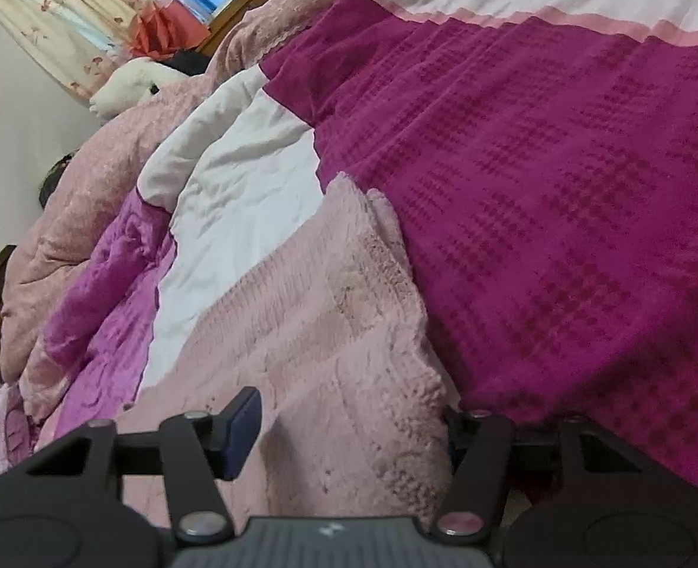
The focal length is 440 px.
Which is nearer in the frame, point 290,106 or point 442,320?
point 442,320

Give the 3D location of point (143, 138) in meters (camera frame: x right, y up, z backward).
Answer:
(-0.412, 0.298, -0.788)

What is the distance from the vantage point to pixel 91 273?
678 millimetres

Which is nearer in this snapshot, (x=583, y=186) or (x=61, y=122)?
(x=583, y=186)

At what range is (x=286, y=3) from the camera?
0.59 m

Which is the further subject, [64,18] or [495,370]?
[64,18]

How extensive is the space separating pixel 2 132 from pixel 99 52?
3.027ft

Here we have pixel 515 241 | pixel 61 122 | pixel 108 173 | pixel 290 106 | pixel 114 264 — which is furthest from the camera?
pixel 61 122

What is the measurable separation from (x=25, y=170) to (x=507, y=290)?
121.80 inches

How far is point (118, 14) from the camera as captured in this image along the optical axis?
6.065 feet

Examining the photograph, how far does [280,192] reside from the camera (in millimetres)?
416

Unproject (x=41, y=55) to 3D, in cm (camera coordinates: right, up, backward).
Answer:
(-184.6, 140.7, -191.7)

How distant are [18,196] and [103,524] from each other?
2.84m

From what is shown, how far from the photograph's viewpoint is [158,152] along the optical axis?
2.143 ft

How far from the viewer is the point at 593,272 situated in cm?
12.2

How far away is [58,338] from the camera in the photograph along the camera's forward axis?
2.285ft

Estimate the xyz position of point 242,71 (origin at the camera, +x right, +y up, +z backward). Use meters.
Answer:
(-0.166, 0.335, -0.623)

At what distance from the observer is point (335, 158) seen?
0.34 m

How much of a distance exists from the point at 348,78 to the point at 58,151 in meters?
2.71

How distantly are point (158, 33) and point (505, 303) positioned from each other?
2498 millimetres

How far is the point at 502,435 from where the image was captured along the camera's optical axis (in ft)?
0.28

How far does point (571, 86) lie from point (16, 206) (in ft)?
9.00

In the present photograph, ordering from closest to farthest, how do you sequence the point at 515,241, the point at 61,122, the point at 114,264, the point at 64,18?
the point at 515,241
the point at 114,264
the point at 64,18
the point at 61,122
